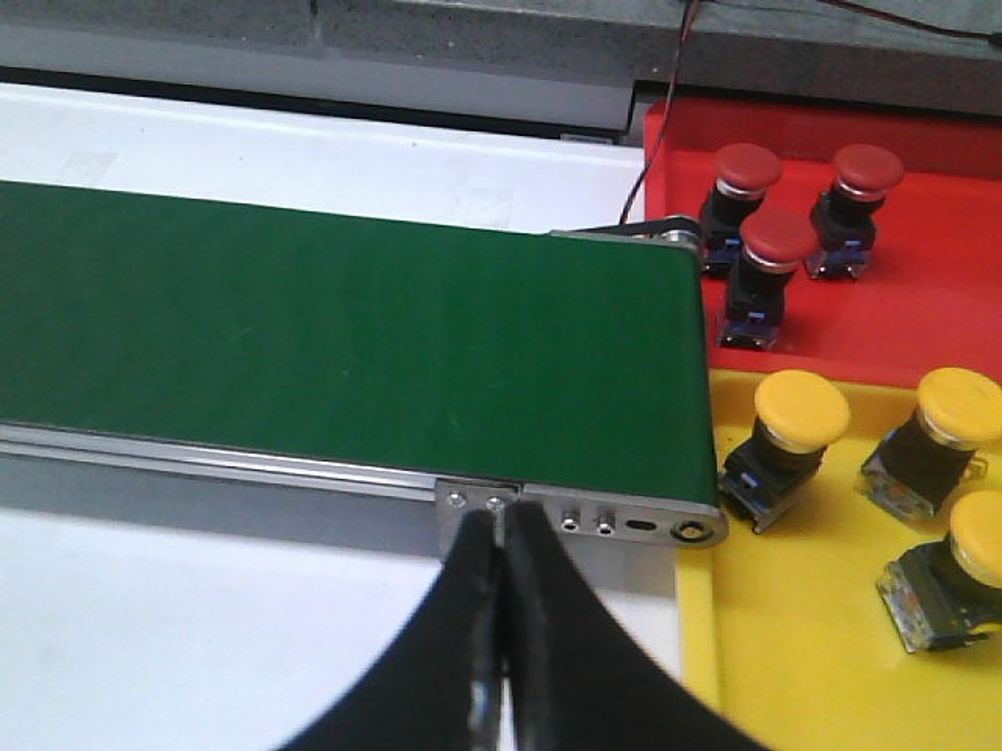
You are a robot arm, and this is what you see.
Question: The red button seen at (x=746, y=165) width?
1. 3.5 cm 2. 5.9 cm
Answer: 1.

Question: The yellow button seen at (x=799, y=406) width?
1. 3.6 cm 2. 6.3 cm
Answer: 1.

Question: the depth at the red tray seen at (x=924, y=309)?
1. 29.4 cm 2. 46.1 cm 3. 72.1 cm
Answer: 2.

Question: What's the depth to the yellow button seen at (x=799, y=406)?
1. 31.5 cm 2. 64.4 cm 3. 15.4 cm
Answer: 1.

